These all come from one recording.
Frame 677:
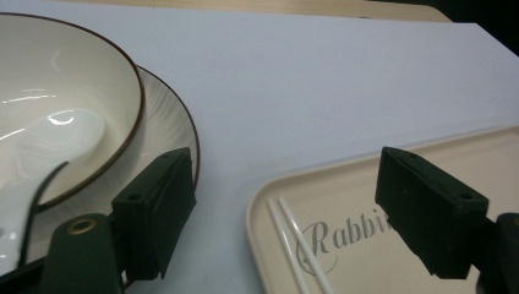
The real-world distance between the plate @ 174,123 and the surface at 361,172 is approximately 15.6 centimeters.
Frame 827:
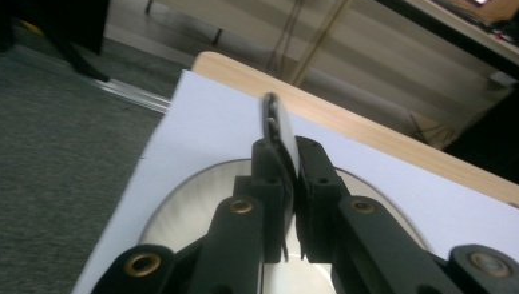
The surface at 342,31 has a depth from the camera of 135.8 centimeters.
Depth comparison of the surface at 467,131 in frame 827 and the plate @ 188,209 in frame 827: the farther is the surface at 467,131 in frame 827.
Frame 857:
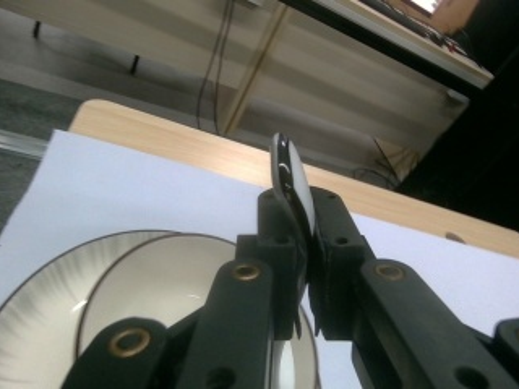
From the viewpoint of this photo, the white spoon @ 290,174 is 9.4 centimeters away.
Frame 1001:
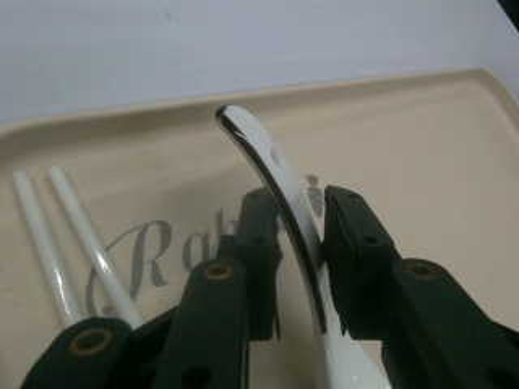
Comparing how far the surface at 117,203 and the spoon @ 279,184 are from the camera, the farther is the surface at 117,203.
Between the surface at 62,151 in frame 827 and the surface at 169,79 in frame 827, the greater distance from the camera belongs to the surface at 169,79 in frame 827.
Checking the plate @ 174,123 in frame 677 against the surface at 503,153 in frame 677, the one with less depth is the plate @ 174,123 in frame 677.
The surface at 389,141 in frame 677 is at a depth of 26.0 centimeters.
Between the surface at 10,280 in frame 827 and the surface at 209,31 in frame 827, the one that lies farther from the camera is the surface at 209,31 in frame 827.
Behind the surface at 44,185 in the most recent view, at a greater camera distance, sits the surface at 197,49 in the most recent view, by 5.6 centimeters.
